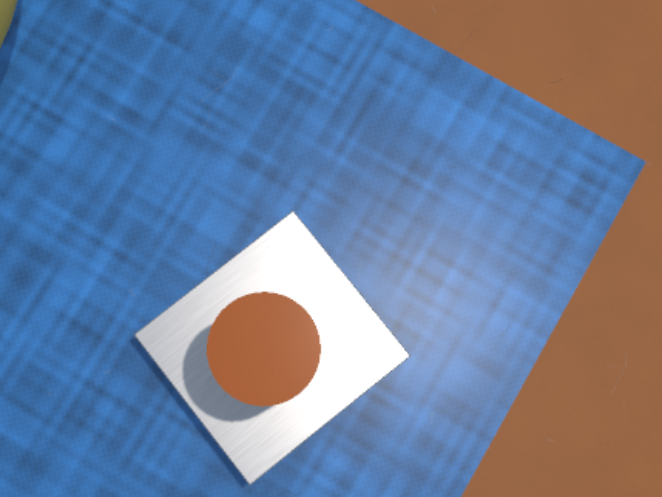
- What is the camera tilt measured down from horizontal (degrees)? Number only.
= 80
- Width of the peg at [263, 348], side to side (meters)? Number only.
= 0.036
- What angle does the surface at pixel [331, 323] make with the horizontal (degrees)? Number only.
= 0
